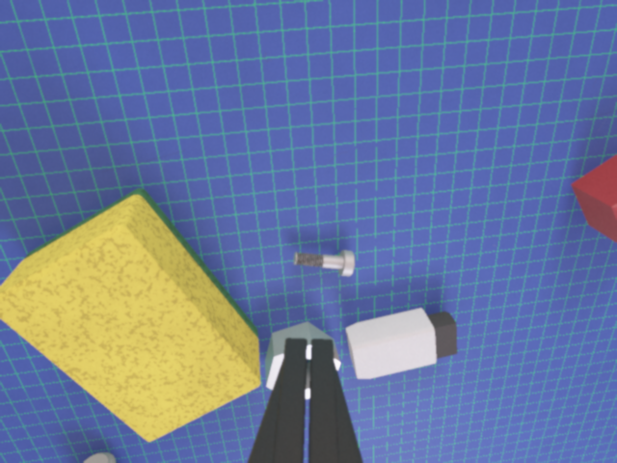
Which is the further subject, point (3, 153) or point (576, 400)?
point (576, 400)

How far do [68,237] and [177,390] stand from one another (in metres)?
0.073

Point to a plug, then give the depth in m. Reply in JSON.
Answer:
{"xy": [400, 341], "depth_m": 0.209}

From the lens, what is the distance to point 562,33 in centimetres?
17.1

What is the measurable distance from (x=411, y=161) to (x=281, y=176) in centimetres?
5.5

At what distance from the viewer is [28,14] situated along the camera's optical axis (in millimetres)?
145

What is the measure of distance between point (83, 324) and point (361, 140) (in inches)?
4.95

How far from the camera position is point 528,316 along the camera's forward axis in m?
0.237

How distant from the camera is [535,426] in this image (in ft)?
0.922

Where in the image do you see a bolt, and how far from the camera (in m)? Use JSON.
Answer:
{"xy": [328, 261], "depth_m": 0.194}

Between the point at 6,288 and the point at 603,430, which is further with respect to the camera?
the point at 603,430

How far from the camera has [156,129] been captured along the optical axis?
0.167 metres

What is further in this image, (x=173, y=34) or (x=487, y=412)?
(x=487, y=412)

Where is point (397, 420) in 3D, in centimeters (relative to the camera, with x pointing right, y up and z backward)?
(5.2, -11.1, -26.0)

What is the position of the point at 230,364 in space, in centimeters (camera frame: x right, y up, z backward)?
(-3.1, -5.3, -17.7)

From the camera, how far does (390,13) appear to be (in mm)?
159

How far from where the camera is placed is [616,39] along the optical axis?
175 mm

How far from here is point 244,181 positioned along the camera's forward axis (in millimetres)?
181

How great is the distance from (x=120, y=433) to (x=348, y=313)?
0.452 ft

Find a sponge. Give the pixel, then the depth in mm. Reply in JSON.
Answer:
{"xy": [134, 317], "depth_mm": 161}
